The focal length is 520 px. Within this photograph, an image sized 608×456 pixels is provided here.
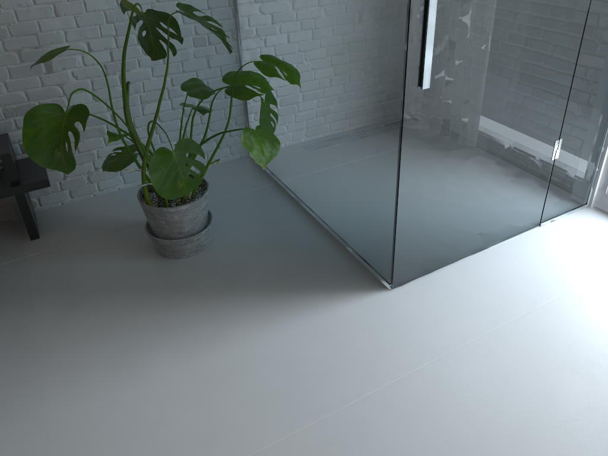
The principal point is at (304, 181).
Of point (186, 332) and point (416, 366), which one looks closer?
point (416, 366)

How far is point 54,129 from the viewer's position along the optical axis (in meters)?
1.67

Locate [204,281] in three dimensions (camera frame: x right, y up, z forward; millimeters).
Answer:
(-410, -415, 2165)

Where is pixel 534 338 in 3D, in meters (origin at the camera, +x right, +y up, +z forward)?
(0.81, -0.55, 1.84)

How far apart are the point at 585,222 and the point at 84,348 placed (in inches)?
86.6

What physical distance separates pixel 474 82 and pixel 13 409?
185cm

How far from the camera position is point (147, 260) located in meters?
2.30

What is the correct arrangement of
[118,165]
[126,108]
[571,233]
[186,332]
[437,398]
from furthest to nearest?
[571,233], [118,165], [126,108], [186,332], [437,398]

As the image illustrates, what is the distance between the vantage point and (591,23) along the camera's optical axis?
1980 millimetres

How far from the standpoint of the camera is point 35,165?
8.08ft

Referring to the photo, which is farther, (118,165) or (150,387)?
(118,165)

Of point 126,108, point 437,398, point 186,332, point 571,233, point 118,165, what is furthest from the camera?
point 571,233

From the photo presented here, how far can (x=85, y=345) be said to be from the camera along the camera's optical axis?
1.88 meters

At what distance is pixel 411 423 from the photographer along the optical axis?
5.15 feet

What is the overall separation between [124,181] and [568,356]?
223 cm

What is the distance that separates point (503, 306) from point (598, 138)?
95cm

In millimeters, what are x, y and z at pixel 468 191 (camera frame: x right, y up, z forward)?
(641, -40, 2048)

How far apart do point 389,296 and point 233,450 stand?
829mm

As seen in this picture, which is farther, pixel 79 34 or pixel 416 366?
pixel 79 34

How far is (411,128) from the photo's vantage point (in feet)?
5.75

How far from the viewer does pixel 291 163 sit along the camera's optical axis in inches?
104

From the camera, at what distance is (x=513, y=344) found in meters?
1.82

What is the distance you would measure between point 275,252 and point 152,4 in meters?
1.33
